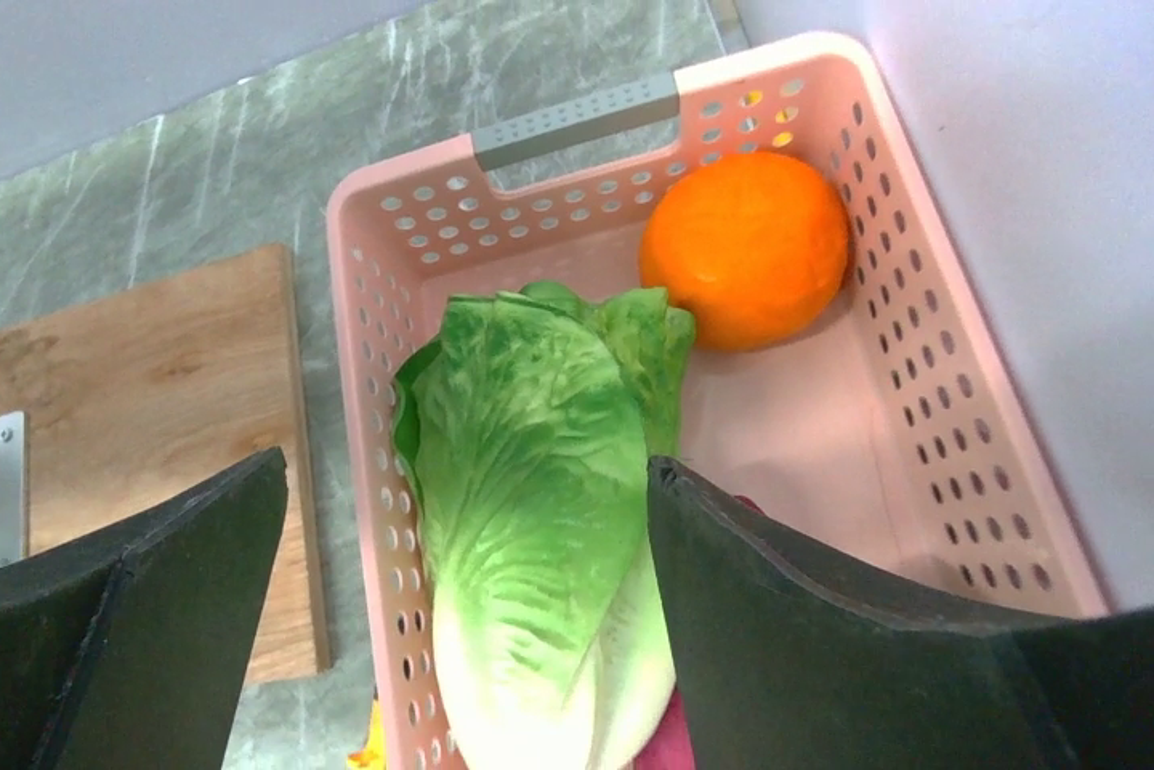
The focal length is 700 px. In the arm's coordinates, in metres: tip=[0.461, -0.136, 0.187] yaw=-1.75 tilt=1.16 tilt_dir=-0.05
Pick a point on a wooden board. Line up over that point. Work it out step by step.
Wooden board: at (153, 376)
Where the gripper would land: (529, 498)
Gap right in the picture ≈ -0.233 m
Gap up in the picture ≈ 0.082 m
Picture right, in the arm's axes = (cos(yaw), sin(yaw)) = (cos(-1.75), sin(-1.75)) = (-0.178, -0.984)
Picture up, in the arm's axes = (-sin(yaw), cos(yaw)) = (0.984, -0.178)
Move = gap right * picture right + gap up * picture up = -0.233 * (-0.178, -0.984) + 0.082 * (0.984, -0.178) = (0.122, 0.215) m
Target = tip + move = (0.461, -0.136) + (0.122, 0.215) = (0.583, 0.079) m
Distance to move = sqrt(0.122^2 + 0.215^2) = 0.247 m
Lined up before moving (within 0.02 m)? 0.247 >= 0.02, so no
